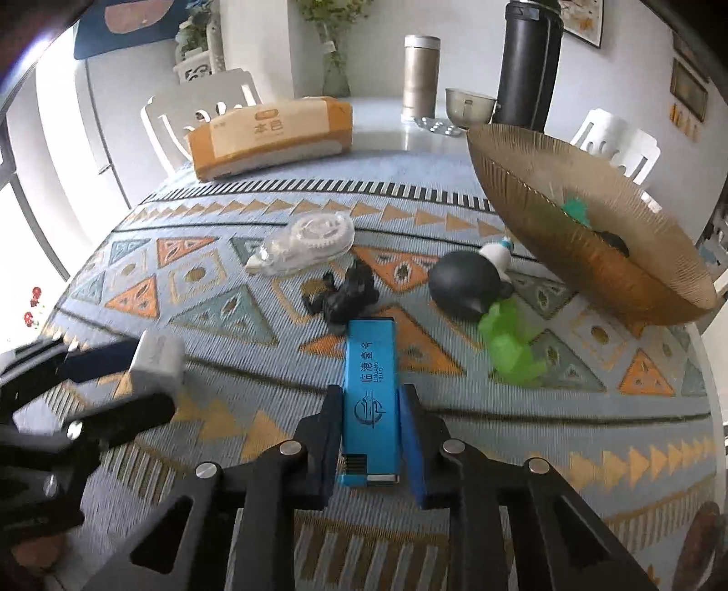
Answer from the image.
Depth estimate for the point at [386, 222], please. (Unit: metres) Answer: About 0.209 metres.
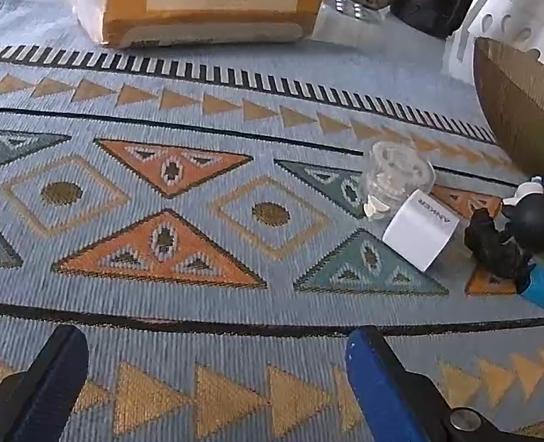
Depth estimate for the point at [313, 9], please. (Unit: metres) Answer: About 0.347 metres.
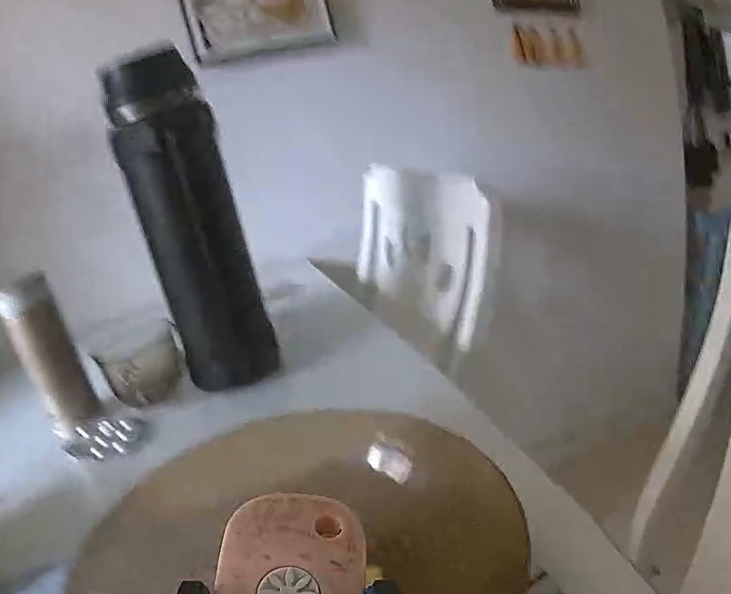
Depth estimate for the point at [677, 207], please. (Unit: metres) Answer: About 1.382 metres.
